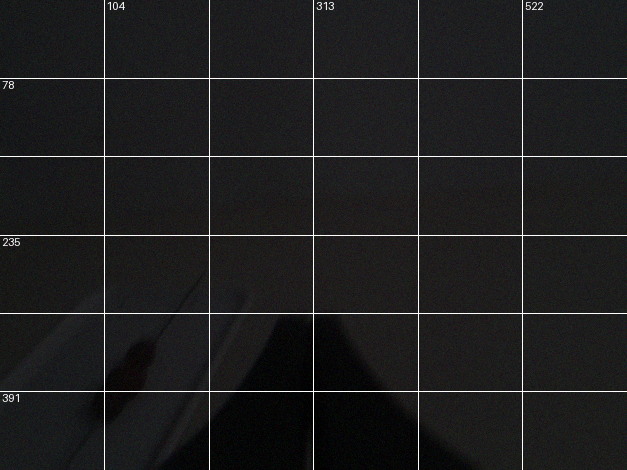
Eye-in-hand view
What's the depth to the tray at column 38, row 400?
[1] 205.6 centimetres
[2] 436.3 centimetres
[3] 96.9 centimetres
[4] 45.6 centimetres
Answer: [4] 45.6 centimetres
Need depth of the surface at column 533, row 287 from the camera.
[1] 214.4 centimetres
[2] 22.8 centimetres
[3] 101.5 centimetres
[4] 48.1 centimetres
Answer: [4] 48.1 centimetres
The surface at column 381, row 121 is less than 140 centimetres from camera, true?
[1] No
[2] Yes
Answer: [2] Yes
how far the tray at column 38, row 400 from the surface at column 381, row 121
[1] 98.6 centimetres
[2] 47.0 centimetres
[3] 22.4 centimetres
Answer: [2] 47.0 centimetres
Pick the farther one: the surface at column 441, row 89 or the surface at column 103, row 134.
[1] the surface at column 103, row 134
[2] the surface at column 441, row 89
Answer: [1] the surface at column 103, row 134
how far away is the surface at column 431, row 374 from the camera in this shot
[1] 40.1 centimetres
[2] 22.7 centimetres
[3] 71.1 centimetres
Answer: [1] 40.1 centimetres
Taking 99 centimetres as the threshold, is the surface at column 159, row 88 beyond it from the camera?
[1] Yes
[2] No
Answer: [2] No
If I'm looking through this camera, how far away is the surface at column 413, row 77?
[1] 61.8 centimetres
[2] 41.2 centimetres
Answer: [1] 61.8 centimetres
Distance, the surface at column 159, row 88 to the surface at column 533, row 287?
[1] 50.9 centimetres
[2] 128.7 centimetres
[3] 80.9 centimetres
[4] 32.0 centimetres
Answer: [1] 50.9 centimetres
